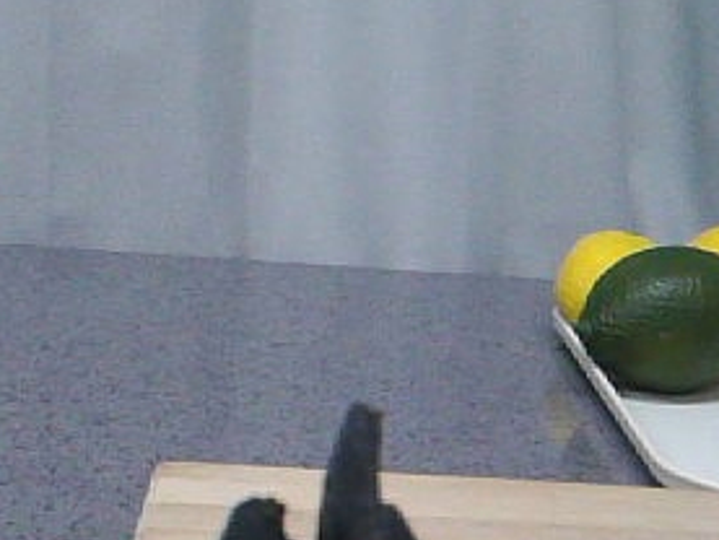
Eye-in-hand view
Q: Which is closest to the camera between pixel (x=504, y=234) and pixel (x=642, y=447)?
A: Pixel (x=642, y=447)
Q: How much distance separates the camera from pixel (x=525, y=123)? (Unit: inches) A rough figure will do. Say it as you would aloud.
A: Thirty-one inches
Q: What depth would a depth sensor at the camera report for pixel (x=561, y=172)? (Unit: inches) A rough figure will do. Say it as you would aloud.
A: Thirty-two inches
Q: Which is closer: pixel (x=403, y=175), pixel (x=219, y=408)?
A: Pixel (x=219, y=408)
